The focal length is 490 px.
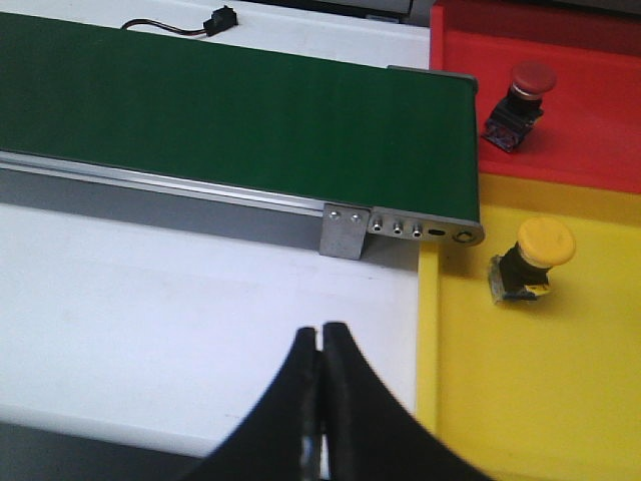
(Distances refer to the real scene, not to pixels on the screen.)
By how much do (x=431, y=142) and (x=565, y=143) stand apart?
7.18 inches

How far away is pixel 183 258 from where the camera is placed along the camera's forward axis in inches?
15.54

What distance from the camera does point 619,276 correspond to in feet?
1.325

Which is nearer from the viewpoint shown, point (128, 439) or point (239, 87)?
point (128, 439)

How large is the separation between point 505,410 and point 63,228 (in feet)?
1.188

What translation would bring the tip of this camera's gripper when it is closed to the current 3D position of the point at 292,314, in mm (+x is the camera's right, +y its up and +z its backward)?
(-21, -33, -257)

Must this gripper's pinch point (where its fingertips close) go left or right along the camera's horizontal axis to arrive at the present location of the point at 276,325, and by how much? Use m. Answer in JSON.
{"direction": "left", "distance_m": 0.033}

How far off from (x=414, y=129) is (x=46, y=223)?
30.6cm

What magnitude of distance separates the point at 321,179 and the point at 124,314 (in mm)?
175

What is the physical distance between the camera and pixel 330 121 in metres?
0.388

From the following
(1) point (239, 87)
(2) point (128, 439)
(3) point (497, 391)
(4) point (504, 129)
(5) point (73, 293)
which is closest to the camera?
(2) point (128, 439)

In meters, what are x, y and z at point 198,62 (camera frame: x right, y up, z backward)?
(-0.099, 0.139, -0.414)

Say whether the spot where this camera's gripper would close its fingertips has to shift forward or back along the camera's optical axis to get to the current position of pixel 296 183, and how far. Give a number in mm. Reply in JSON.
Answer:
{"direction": "forward", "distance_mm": 237}

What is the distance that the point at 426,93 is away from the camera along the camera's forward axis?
410mm

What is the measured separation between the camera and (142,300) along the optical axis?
14.69 inches

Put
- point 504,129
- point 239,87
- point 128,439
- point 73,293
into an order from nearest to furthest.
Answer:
point 128,439 < point 73,293 < point 239,87 < point 504,129

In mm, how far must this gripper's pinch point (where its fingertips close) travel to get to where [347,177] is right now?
252

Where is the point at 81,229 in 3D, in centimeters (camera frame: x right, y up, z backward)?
(-19.2, -0.1, -40.4)

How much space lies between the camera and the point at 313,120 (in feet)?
1.271

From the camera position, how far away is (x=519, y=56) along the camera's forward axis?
1.813ft

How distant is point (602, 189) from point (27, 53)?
19.21 inches

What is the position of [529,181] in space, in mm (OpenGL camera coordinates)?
(179, 40, -419)

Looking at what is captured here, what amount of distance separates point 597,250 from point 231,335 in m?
0.308

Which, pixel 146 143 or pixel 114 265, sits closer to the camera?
pixel 146 143

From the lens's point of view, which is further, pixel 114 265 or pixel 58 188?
pixel 58 188

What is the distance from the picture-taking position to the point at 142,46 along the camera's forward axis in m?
0.420

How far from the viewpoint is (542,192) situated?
0.423 m
